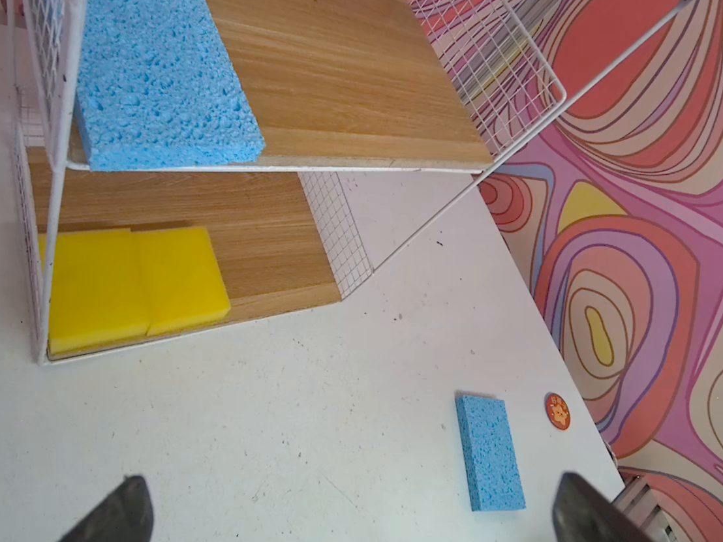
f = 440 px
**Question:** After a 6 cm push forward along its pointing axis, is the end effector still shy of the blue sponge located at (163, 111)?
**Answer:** Yes

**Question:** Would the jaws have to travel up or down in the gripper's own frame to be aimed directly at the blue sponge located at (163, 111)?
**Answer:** Up

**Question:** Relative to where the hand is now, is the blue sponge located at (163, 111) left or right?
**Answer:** left

